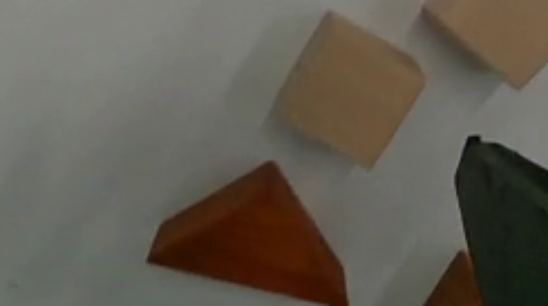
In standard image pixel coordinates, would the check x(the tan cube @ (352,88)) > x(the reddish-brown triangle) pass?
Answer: yes
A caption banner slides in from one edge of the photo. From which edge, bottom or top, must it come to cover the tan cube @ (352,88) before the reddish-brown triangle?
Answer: top
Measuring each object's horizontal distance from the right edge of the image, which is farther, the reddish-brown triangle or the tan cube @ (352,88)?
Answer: the reddish-brown triangle
